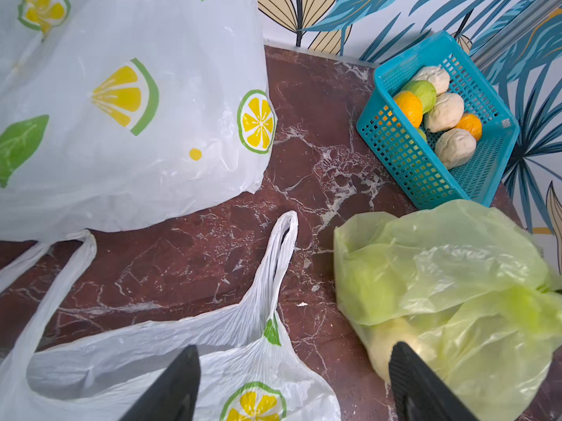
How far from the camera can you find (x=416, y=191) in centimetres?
45.2

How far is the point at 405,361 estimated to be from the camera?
83 millimetres

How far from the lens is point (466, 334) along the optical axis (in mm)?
261

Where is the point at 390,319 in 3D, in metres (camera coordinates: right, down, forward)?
(0.119, 0.110, 0.283)

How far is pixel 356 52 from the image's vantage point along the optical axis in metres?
0.581

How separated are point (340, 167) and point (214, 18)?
267mm

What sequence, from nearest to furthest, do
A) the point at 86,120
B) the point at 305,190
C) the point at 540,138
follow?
the point at 86,120
the point at 305,190
the point at 540,138

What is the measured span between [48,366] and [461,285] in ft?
1.206

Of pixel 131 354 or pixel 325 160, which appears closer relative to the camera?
pixel 131 354

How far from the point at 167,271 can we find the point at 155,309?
0.036m

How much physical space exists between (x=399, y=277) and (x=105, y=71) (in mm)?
323

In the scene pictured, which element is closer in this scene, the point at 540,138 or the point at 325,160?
the point at 325,160

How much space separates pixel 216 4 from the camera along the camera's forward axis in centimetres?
26.0

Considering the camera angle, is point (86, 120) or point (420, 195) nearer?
point (86, 120)

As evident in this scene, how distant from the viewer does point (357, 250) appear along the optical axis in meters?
0.315

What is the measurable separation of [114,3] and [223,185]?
170 mm

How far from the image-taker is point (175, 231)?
0.310m

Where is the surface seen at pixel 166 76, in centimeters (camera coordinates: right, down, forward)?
(-10.5, -11.7, 25.1)

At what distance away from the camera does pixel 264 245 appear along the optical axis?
0.345 metres

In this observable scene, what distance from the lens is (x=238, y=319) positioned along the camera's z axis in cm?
29.1

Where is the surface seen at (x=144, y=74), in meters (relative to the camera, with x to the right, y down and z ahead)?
(-0.121, -0.114, 0.242)

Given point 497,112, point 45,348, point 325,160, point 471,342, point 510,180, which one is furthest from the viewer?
point 510,180

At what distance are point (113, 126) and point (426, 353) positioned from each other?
13.90 inches
